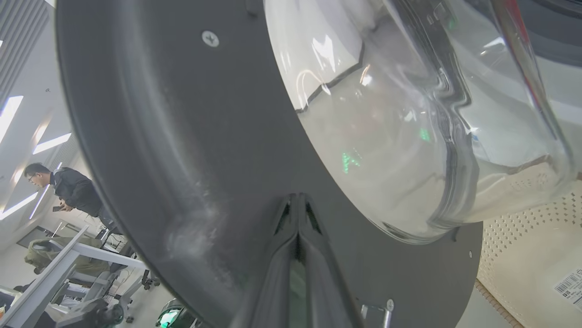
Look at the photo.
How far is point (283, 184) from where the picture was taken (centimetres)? Approx. 11.7 cm.
